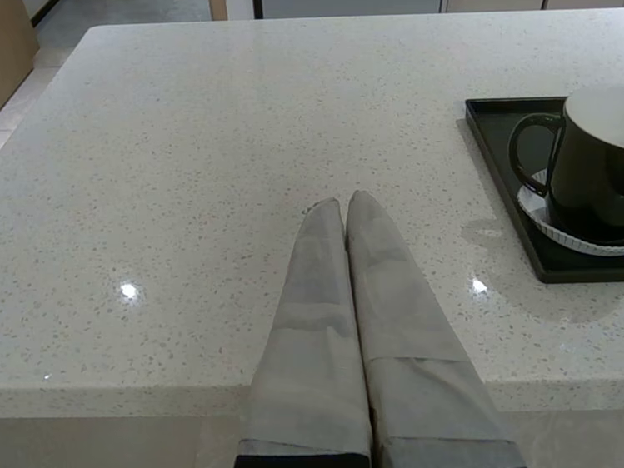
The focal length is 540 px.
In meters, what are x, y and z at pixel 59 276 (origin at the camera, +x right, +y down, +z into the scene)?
(-0.193, 0.033, 0.406)

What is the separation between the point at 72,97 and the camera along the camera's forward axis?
619 millimetres

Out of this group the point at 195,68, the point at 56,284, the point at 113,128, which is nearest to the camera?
the point at 56,284

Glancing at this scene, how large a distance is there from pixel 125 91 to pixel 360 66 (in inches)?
11.10

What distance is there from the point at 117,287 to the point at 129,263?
0.026m

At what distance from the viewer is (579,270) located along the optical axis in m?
0.388

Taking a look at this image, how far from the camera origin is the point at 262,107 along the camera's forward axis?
59.7cm

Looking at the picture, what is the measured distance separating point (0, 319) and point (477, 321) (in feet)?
1.102

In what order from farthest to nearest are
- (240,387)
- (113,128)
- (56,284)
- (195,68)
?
(195,68) → (113,128) → (56,284) → (240,387)

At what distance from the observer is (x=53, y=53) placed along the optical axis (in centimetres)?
305.3

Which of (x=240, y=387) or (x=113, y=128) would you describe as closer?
(x=240, y=387)

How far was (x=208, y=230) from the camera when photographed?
1.452 ft

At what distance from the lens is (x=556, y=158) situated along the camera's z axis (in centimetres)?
38.7

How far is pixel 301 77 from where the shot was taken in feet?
2.128

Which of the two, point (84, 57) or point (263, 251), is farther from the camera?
point (84, 57)

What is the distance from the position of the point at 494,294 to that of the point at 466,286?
0.79 inches

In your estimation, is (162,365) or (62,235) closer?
(162,365)

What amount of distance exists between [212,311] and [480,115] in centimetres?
35.3

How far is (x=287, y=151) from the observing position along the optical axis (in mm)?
530

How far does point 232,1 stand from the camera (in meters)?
1.982

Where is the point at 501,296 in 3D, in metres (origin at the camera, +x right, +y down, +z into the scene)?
(0.134, 0.044, 0.387)

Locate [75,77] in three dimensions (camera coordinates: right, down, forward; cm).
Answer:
(-29.1, -19.2, 65.9)

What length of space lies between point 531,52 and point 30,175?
1.947ft
